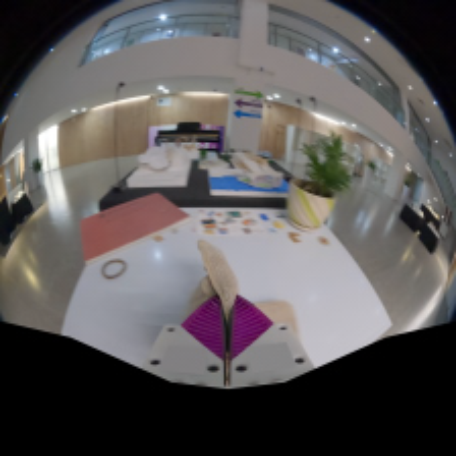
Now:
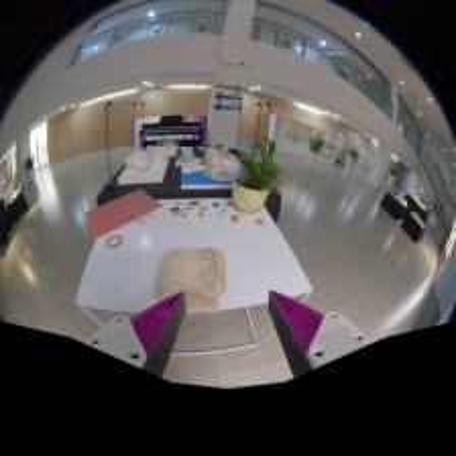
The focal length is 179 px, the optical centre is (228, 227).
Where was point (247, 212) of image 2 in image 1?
[308, 228]
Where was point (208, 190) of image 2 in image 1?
[247, 198]
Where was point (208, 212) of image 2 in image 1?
[257, 227]
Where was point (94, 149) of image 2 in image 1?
[106, 156]
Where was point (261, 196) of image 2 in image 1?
[330, 206]
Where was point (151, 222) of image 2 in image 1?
[173, 240]
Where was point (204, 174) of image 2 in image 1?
[239, 178]
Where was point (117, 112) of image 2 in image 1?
[130, 119]
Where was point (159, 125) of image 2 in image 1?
[176, 131]
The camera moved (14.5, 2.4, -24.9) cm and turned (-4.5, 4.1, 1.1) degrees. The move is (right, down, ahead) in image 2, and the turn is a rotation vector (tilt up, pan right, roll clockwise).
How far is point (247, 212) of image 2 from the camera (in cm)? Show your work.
Same point in image 1: (308, 228)
Lens distortion: too large to triangulate
Estimated depth ≈ 85.4 cm
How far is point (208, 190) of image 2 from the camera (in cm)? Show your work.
Same point in image 1: (247, 198)
Lens distortion: small
Corrected for the turn = (247, 198) rotated by (4.5, -4.1, -1.1) degrees = (234, 183)
Disparity in x = 234 - 208 = 26 px
Pixels from centre = 234 - 228 = 6 px
Depth = (focal length · move right - pixels from centre · move ahead) / disparity = (179 · 14.5 - 6 · (-24.9)) / 26 = (2595.5 - (-149.4)) / 26 = 2744.9 / 26 = 105.6 cm
